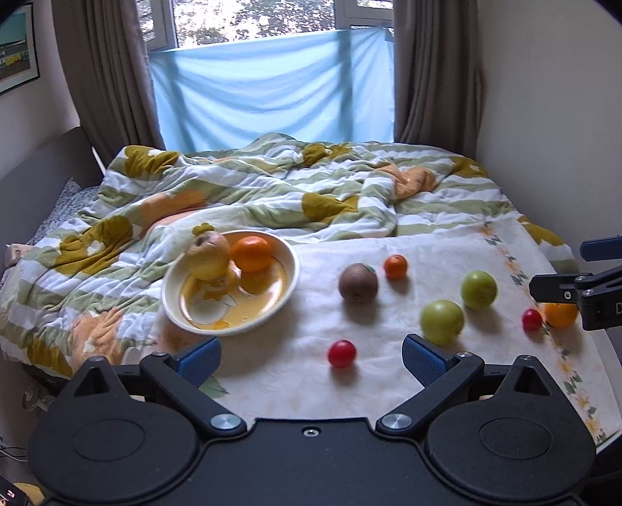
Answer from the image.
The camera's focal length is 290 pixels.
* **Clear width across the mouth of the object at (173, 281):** 177 millimetres
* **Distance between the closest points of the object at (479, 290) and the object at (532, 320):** 52 millimetres
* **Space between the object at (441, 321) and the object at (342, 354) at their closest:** 80 millimetres
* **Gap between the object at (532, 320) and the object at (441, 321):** 111 millimetres
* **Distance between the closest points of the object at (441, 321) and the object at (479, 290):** 45 millimetres
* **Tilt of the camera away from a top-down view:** 49°
